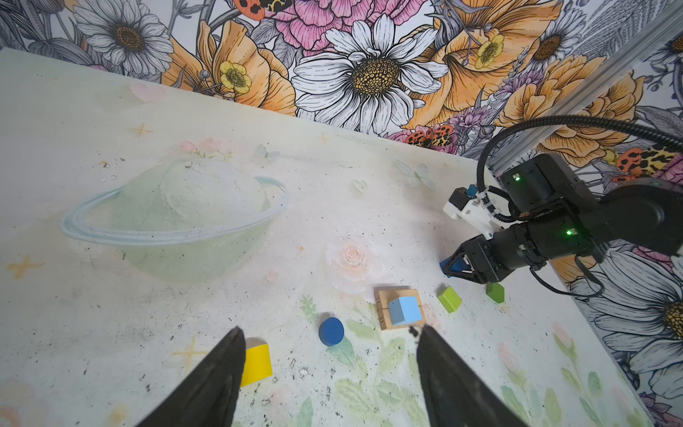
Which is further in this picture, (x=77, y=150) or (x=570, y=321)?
(x=570, y=321)

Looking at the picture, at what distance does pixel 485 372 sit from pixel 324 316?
0.274m

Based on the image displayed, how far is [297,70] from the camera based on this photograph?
1.589 ft

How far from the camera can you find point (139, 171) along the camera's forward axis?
0.342 metres

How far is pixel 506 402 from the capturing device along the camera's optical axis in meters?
0.359

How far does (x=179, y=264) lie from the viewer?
29.6cm

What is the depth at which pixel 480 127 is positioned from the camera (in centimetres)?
69.5

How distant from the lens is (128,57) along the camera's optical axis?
42.1 centimetres

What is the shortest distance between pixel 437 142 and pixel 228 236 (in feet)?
2.069

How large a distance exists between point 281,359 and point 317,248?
0.149 metres

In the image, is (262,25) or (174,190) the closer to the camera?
(174,190)

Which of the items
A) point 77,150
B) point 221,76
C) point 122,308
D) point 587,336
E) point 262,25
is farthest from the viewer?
point 587,336

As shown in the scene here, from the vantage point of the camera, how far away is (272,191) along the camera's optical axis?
0.408 meters

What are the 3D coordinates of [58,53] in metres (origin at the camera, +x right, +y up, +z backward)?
(-0.461, 0.239, -0.401)

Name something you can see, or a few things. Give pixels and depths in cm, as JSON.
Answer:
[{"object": "printed planet", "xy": [177, 218], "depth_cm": 32.6}, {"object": "half-round", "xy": [255, 364], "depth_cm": 25.7}]

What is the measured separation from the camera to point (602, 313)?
1.923ft

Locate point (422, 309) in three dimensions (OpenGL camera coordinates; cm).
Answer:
(14.0, -15.2, -37.6)

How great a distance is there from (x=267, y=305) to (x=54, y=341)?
19.5 centimetres
